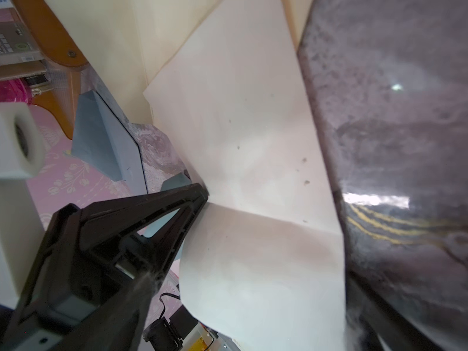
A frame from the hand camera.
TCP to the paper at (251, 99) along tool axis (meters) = 0.026
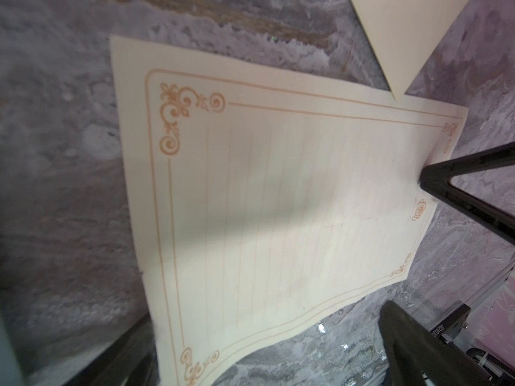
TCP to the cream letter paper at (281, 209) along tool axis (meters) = 0.028
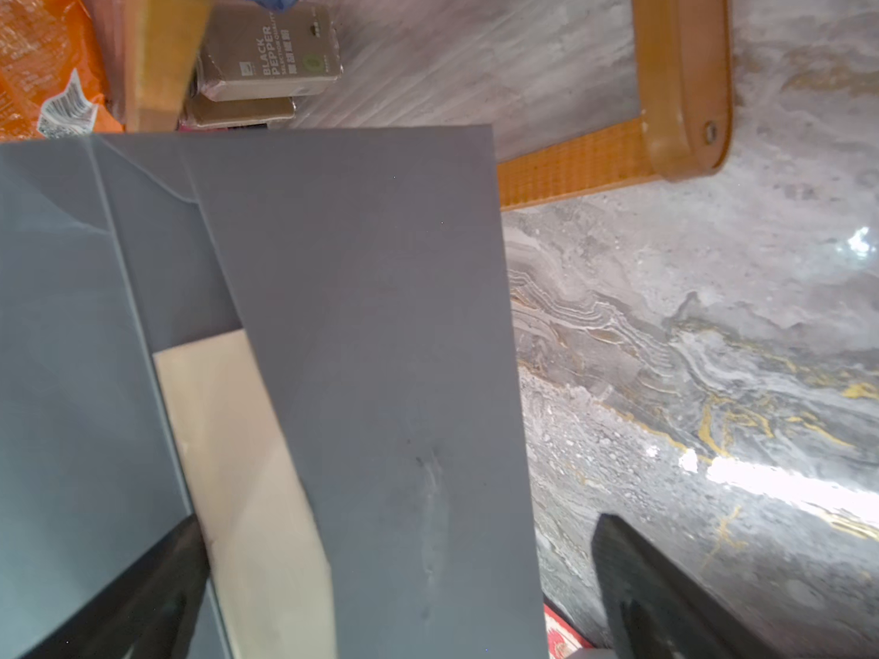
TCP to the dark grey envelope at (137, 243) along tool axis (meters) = 0.020
